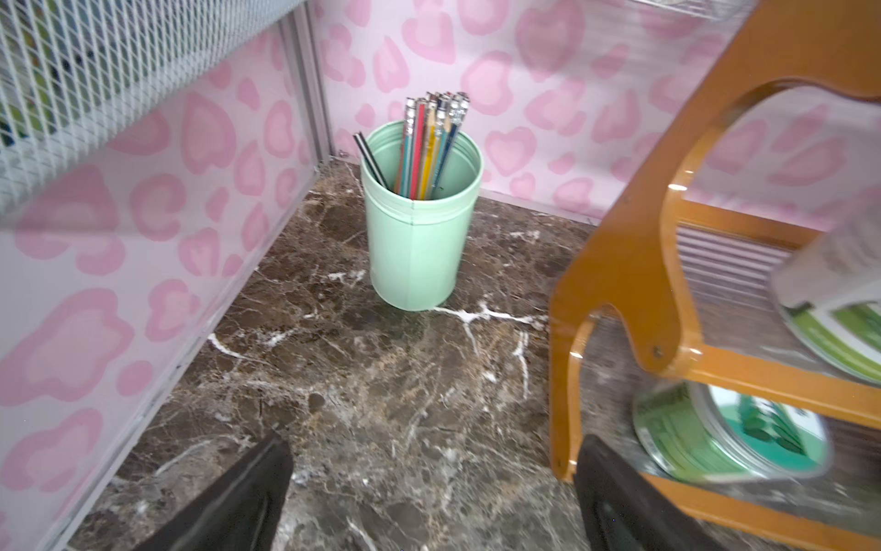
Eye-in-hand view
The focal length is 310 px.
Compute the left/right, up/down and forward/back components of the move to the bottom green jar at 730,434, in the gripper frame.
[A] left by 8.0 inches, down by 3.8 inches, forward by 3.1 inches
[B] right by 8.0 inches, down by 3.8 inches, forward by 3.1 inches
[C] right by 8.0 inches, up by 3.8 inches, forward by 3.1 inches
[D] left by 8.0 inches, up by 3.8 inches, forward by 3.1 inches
[B]
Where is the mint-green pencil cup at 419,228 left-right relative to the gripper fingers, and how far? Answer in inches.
left by 0.4 inches
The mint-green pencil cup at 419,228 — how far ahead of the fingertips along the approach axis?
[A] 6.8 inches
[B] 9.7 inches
[A]
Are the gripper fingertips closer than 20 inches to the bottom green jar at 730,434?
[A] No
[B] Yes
[B]
